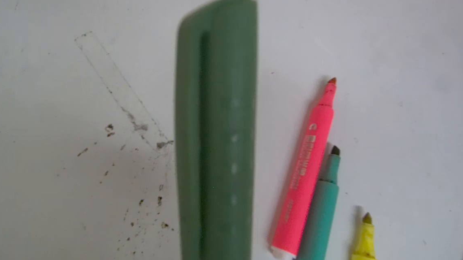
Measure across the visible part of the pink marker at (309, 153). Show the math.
True span ≈ 11.7 cm
Opposite edges: (281, 259), (329, 80)
Span in the image = √((329 - 281)² + (259 - 80)²) = 185 px
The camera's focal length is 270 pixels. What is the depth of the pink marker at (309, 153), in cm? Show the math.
Distance from the camera = focal length × true span / span in the image = 270 × 11.7 / 185 = 17.1 cm
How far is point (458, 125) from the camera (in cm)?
22.2
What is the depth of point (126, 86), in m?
0.170
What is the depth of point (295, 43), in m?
0.204
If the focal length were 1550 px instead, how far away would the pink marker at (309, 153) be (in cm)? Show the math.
Distance from the camera = focal length × true span / span in the image = 1550 × 11.7 / 185 = 98.0 cm
